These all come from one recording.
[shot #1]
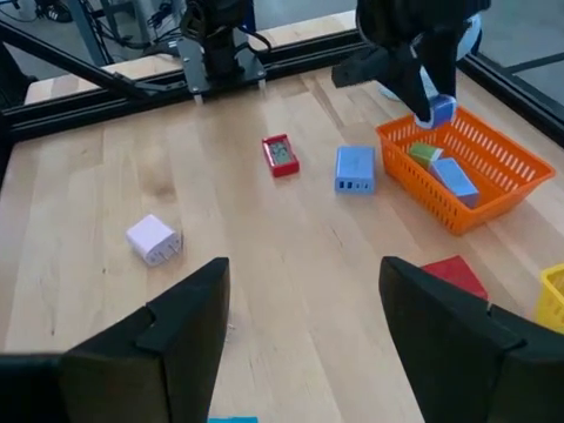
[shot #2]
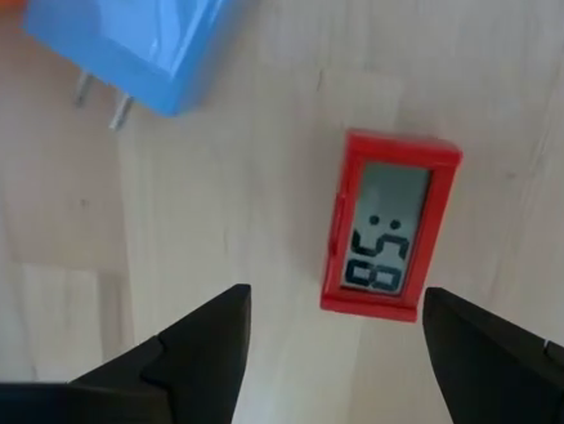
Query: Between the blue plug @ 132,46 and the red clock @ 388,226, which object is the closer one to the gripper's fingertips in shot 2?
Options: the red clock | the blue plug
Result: the red clock
